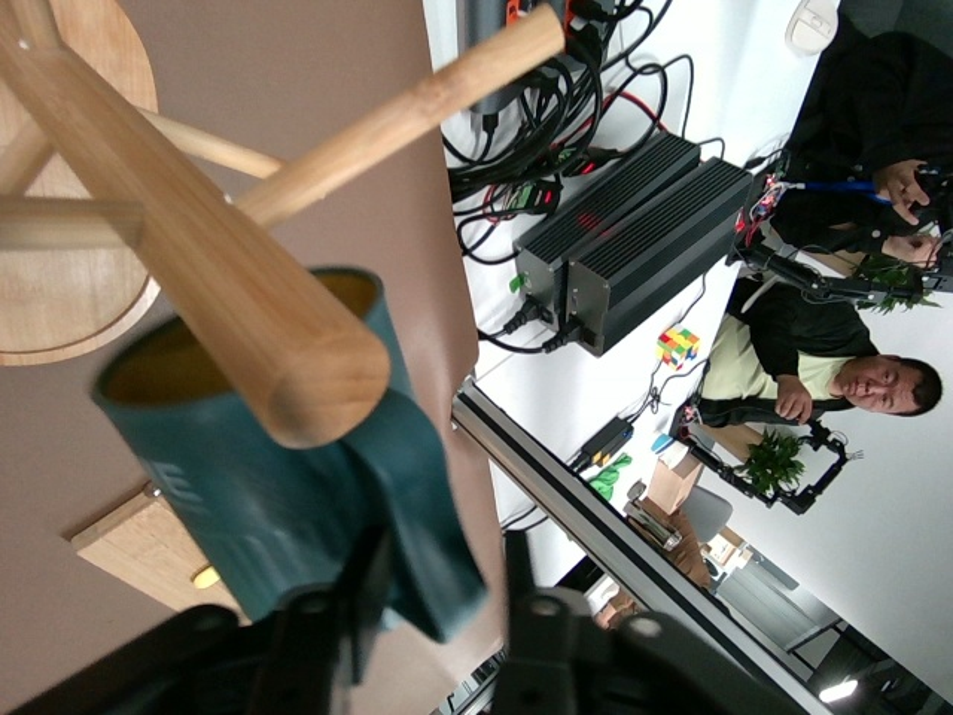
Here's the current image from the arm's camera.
The cup at (276, 514) sits 5.5 centimeters from the gripper's fingertips.
